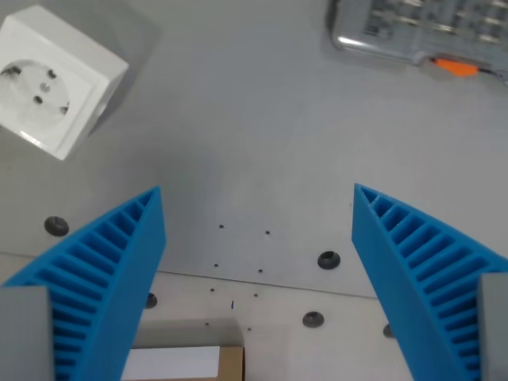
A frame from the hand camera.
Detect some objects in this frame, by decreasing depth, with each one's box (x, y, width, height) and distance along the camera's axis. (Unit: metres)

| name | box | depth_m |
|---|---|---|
| brown cardboard box | [156, 347, 88, 34] | 0.398 |
| gray plastic bit case | [332, 0, 176, 83] | 0.289 |
| white power socket | [0, 6, 129, 154] | 0.283 |

